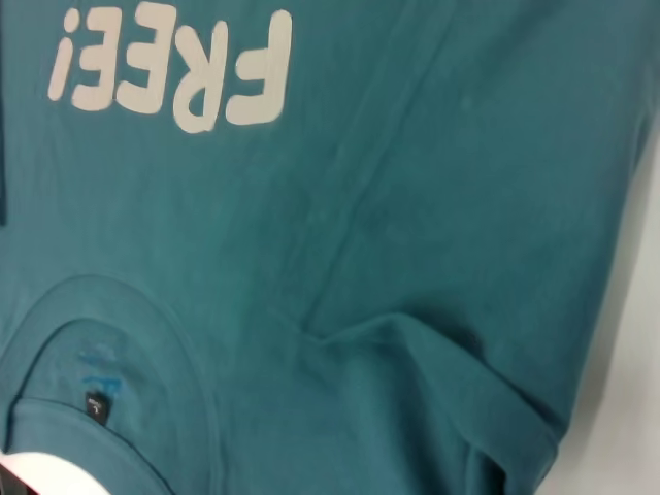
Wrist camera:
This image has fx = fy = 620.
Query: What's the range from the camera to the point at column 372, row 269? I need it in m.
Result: 0.239m
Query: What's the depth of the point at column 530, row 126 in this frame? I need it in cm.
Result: 20.9cm
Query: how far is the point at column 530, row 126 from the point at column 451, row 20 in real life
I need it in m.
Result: 0.048m
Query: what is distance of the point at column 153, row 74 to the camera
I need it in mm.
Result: 309mm
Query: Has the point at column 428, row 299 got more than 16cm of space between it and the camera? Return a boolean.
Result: true
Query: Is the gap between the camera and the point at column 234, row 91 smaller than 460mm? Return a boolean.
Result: true
